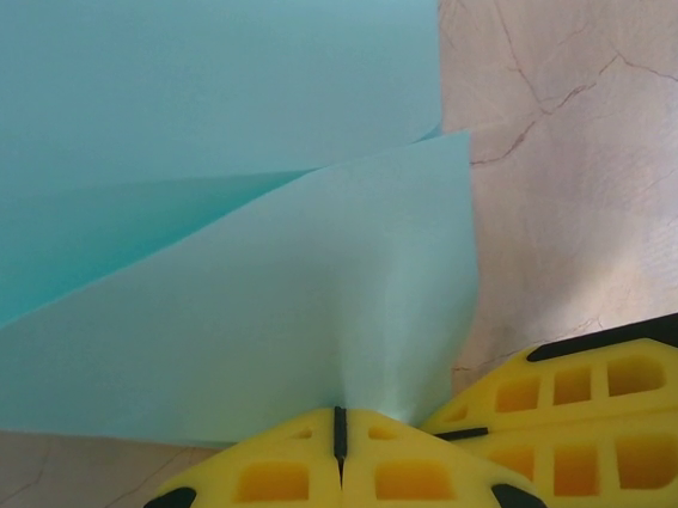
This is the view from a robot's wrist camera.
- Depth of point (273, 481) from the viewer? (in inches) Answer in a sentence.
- Relative to the camera, point (273, 481) sits at a depth of 2.8 in.
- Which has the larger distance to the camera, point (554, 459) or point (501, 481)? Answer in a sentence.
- Measured from the camera, the farther of point (554, 459) and point (501, 481) is point (554, 459).
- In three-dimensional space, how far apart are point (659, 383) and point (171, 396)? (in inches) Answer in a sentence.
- The distance of point (659, 383) from point (171, 396) is about 3.5 in.
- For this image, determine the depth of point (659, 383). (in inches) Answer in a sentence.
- Point (659, 383) lies at roughly 3.5 in from the camera.
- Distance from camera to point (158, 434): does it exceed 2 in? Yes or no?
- Yes
